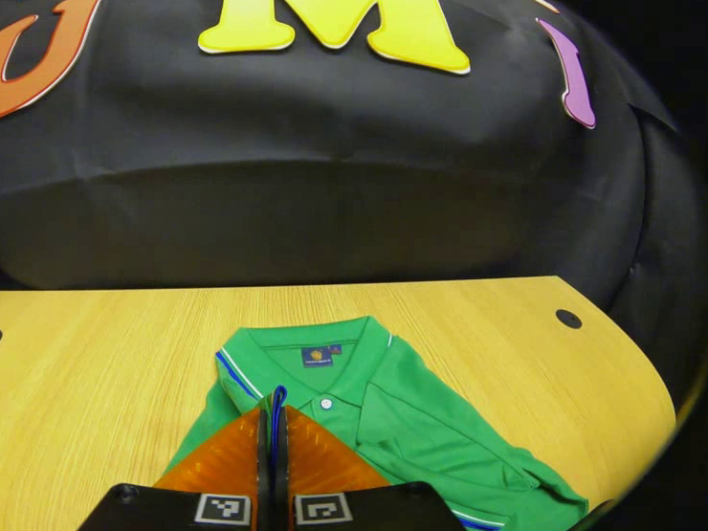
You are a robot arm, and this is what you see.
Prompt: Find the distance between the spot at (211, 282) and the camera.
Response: 35 centimetres

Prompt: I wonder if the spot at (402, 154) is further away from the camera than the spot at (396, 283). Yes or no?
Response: no

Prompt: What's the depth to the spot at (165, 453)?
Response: 13 centimetres

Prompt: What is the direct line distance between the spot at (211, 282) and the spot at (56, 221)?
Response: 24 centimetres

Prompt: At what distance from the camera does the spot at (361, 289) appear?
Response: 38 centimetres

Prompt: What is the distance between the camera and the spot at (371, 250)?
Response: 38 centimetres

